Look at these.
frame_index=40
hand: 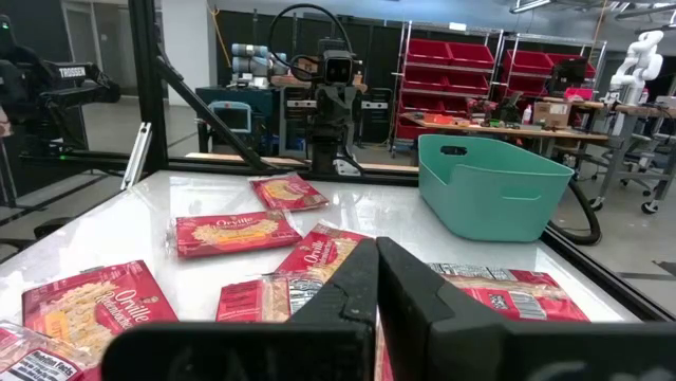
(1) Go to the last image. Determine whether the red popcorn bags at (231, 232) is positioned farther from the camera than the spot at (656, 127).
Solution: No
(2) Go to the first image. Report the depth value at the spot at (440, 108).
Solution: Estimated at 375 centimeters.
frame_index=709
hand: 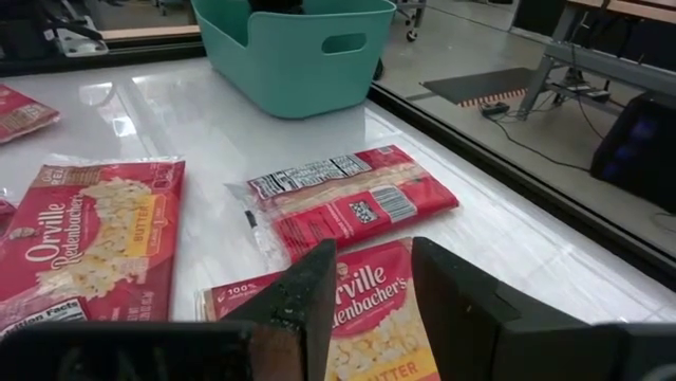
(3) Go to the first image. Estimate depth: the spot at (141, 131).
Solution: It's roughly 68 centimeters from the lens.
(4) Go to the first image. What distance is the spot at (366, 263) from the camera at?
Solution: Depth: 8 centimeters.
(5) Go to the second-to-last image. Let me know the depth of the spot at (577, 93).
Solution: About 355 centimeters from the camera.
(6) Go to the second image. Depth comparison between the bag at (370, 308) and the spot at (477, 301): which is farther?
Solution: The bag at (370, 308) lies farther out.
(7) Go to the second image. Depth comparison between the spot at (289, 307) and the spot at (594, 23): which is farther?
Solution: The spot at (594, 23) is deeper.
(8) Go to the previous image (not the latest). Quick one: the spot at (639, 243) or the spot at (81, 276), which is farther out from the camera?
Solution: I'd go with the spot at (639, 243).
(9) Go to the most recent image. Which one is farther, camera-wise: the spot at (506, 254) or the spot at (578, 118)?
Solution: I think the spot at (578, 118).
